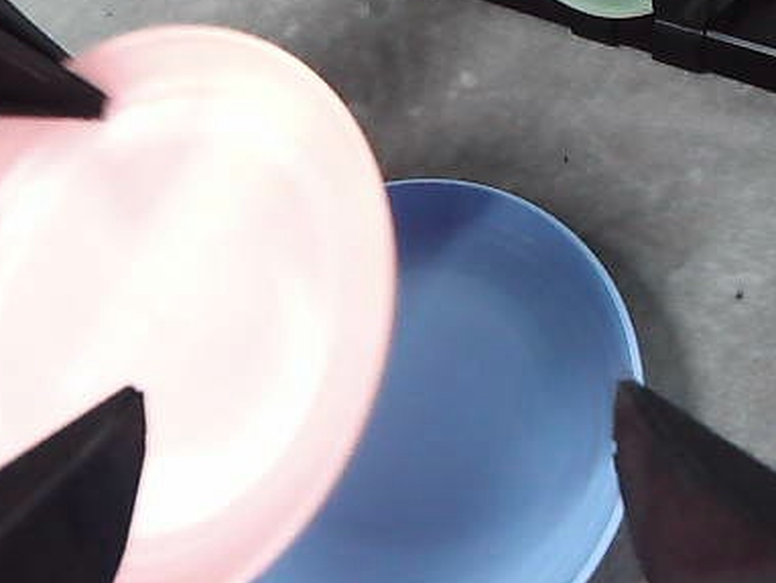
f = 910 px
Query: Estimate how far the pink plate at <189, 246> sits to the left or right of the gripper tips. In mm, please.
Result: 66 millimetres left
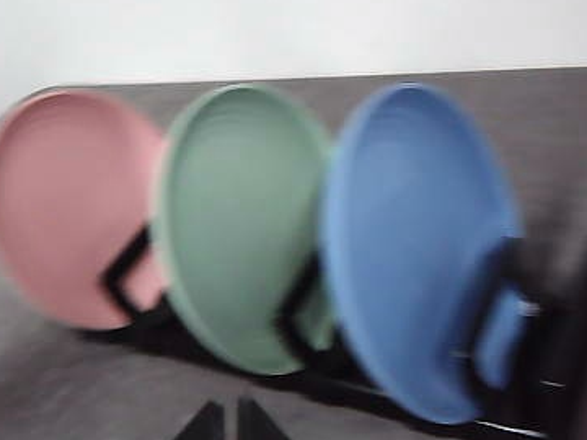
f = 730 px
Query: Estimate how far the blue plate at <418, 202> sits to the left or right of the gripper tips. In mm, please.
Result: 119 millimetres right
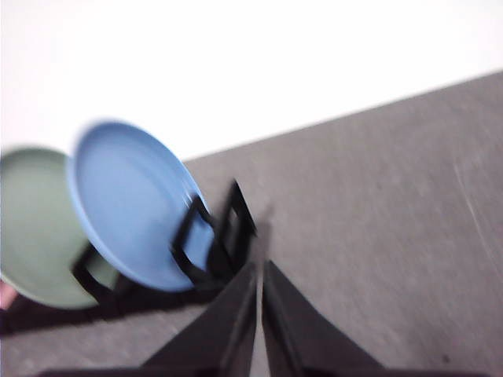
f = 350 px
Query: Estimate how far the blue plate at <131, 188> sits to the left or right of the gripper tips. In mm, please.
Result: 143 millimetres left
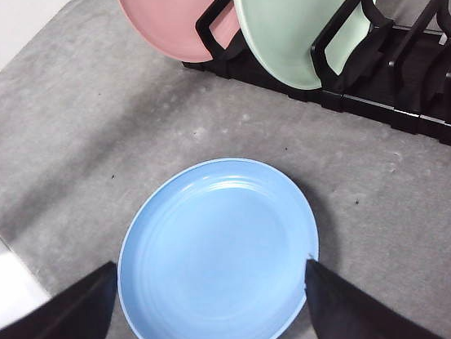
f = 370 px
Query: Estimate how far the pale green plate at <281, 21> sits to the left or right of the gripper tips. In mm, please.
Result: 71 millimetres right
